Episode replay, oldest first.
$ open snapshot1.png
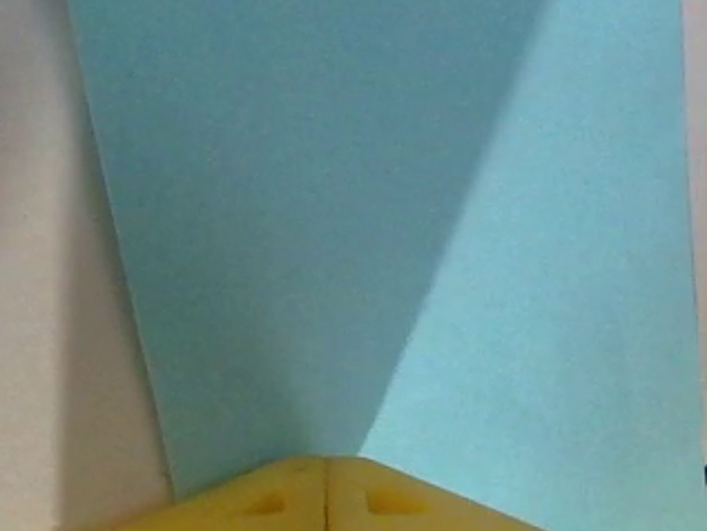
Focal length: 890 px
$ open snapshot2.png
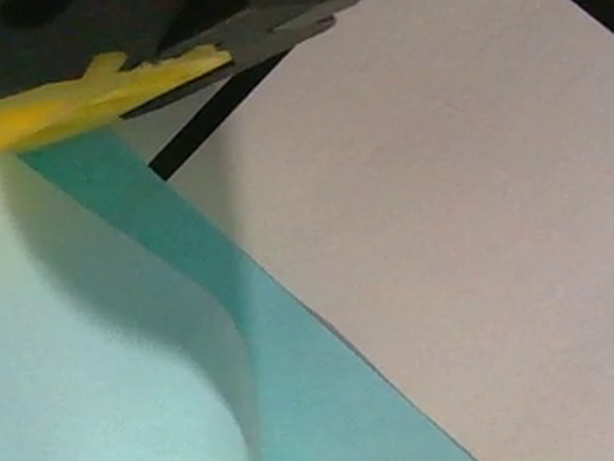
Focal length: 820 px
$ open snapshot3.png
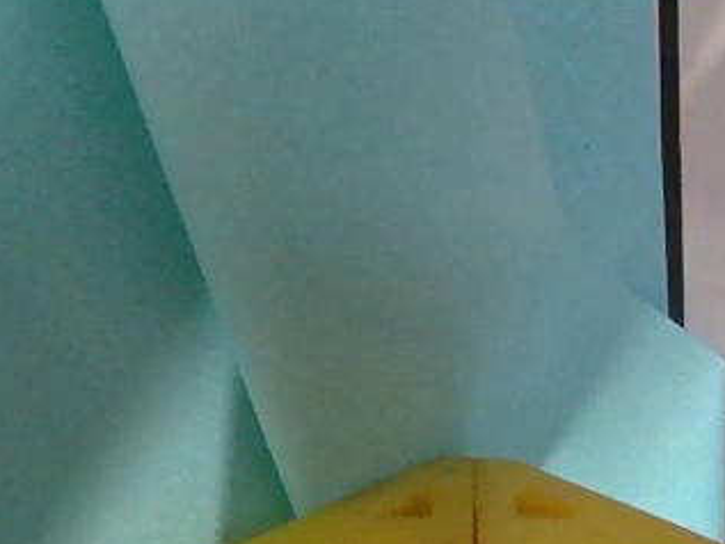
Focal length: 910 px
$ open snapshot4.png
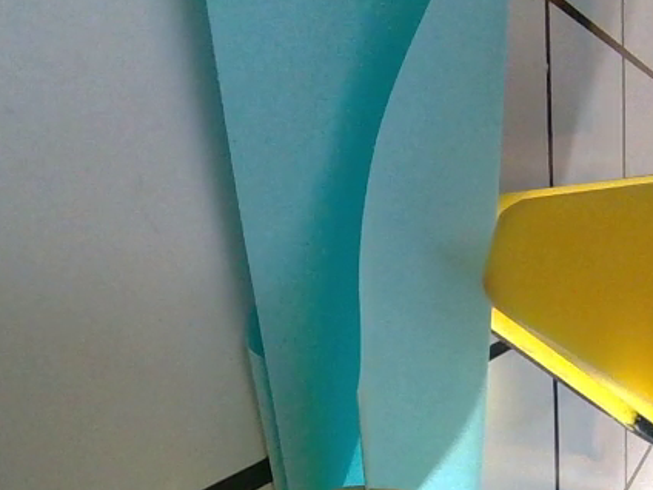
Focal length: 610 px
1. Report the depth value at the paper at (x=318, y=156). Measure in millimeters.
98 mm
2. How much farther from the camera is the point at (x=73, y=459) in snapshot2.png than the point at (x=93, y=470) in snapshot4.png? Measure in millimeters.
54 mm
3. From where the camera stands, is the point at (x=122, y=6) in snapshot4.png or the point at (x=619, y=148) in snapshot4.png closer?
the point at (x=122, y=6) in snapshot4.png
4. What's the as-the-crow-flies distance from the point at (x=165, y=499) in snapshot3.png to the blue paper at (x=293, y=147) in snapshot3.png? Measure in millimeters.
31 mm
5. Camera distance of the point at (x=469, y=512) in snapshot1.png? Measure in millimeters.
81 mm
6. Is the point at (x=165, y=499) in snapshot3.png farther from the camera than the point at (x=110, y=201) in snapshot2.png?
no
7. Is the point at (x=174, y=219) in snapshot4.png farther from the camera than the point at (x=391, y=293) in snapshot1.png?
no
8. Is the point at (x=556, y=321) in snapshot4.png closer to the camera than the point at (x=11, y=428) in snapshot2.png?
yes
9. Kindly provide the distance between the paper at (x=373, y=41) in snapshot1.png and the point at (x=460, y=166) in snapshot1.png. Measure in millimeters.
21 mm
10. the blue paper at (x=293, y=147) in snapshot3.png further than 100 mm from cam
no
